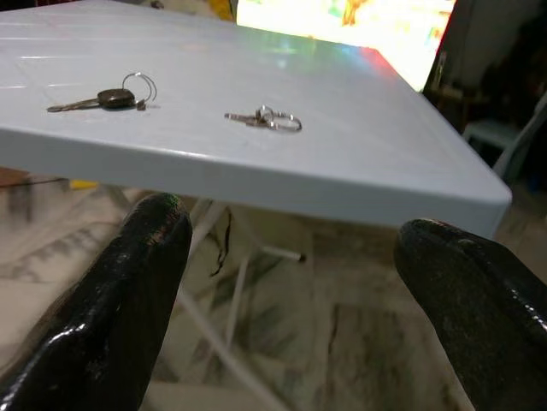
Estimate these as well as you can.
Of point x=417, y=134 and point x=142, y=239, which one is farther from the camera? Point x=417, y=134
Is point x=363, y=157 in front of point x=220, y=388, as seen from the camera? Yes
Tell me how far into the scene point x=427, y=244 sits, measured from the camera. 8.8 cm
